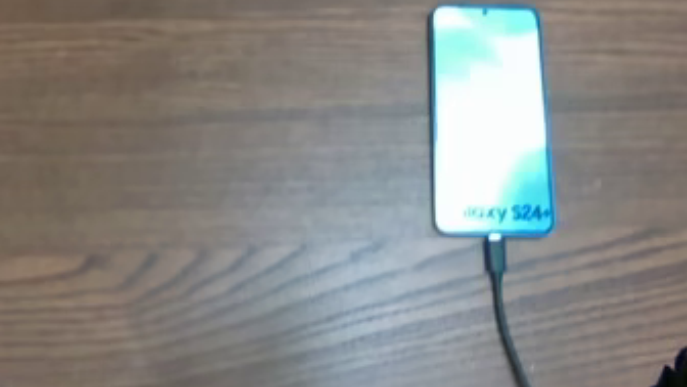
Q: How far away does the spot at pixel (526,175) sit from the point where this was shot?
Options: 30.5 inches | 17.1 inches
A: 17.1 inches
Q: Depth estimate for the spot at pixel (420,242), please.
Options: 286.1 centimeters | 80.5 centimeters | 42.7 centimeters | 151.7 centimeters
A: 42.7 centimeters
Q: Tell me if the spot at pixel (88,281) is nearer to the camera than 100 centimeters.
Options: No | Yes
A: Yes
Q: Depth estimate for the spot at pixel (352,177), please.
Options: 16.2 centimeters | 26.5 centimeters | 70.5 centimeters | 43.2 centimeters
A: 43.2 centimeters
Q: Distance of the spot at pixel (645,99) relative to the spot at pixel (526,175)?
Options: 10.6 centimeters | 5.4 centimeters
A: 10.6 centimeters
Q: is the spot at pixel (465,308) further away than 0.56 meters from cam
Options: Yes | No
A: No
